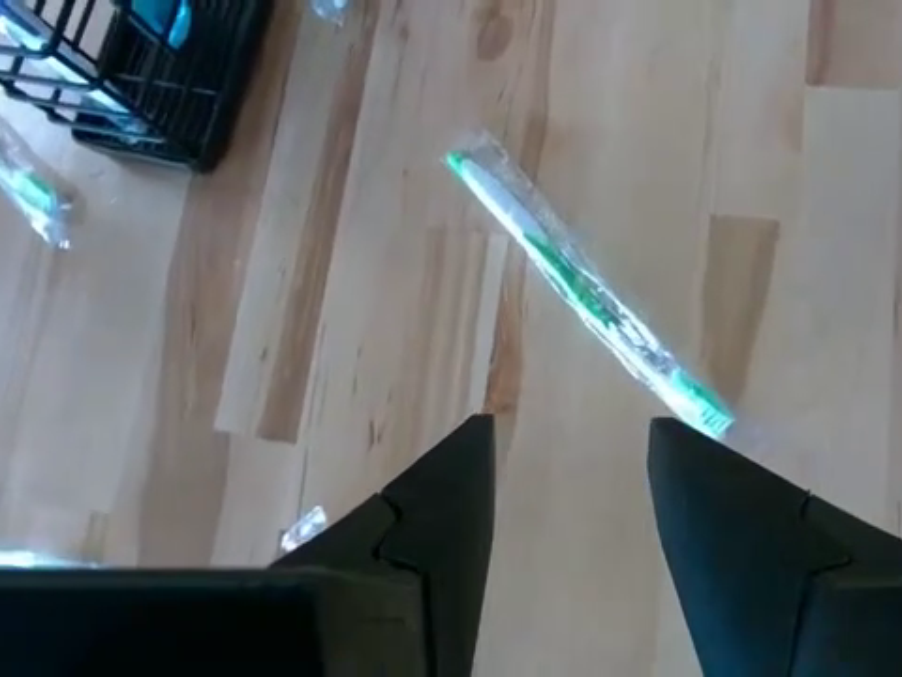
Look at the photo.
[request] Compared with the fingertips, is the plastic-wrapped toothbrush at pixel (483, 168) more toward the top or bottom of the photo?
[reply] top
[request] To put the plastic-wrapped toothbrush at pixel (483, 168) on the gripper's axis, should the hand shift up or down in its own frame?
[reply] up
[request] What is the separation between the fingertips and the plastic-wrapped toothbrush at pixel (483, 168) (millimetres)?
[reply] 217 millimetres
